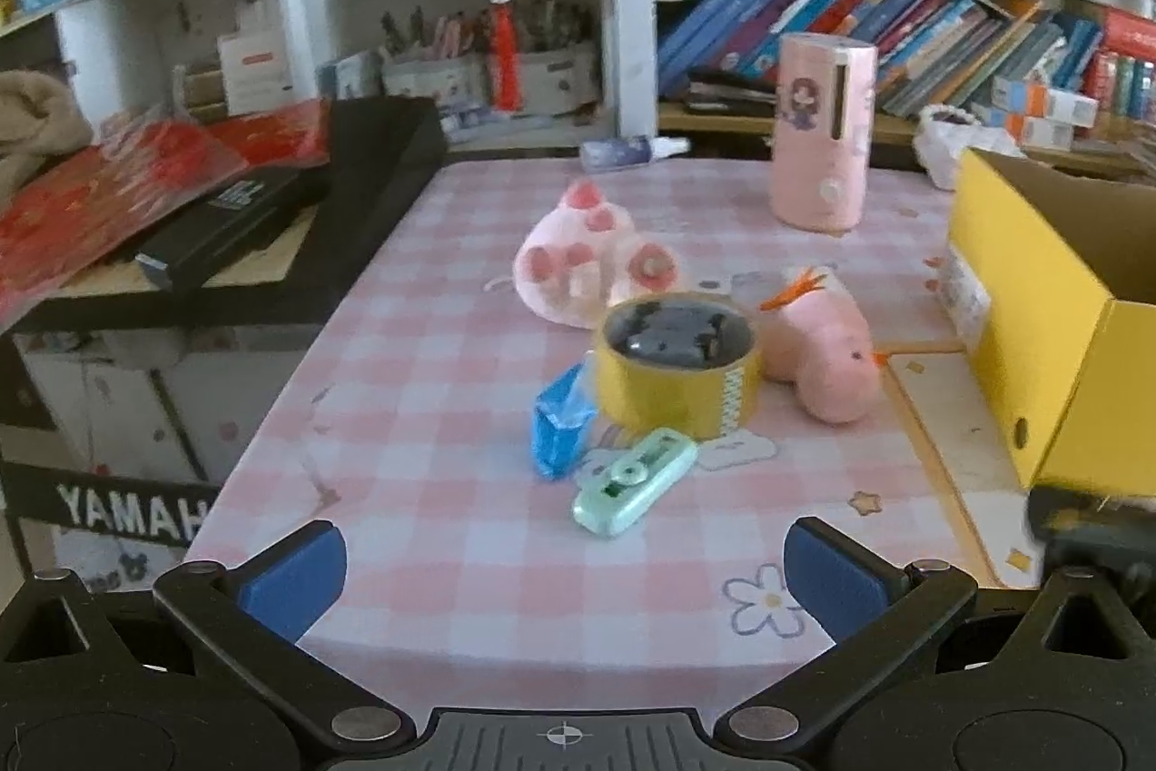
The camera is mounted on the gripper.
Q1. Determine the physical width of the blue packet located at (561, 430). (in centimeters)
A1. 3.0 cm.

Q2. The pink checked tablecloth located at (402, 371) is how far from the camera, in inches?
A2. 15.8 in.

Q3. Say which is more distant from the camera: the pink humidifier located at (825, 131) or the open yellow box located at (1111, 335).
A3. The pink humidifier.

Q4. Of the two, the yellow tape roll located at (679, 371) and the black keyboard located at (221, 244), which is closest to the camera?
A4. The yellow tape roll.

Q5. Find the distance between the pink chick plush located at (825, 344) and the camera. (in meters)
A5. 0.334 m.

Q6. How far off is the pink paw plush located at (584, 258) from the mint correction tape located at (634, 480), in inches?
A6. 5.8 in.

